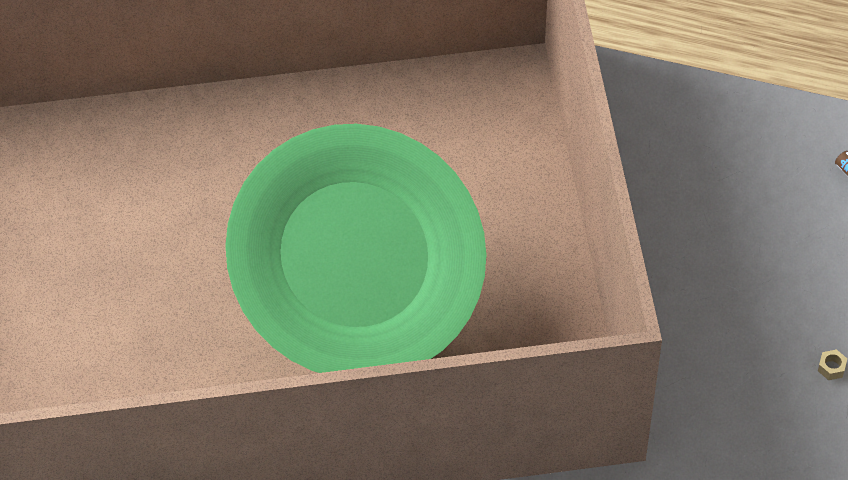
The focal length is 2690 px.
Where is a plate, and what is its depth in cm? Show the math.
Pixel: (355, 249)
Opposite edges: (227, 261), (482, 229)
Span in pixels = √((482 - 227)² + (261 - 229)²) = 257 px
True span ≈ 19.0 cm
Distance from the camera = focal length · true span / span in pixels = 2690 · 19.0 / 257 = 198.9 cm
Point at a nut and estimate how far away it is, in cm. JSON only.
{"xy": [834, 358], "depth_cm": 202.7}
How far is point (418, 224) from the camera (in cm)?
198.2
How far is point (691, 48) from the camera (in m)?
3.171
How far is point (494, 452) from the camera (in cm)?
194.0
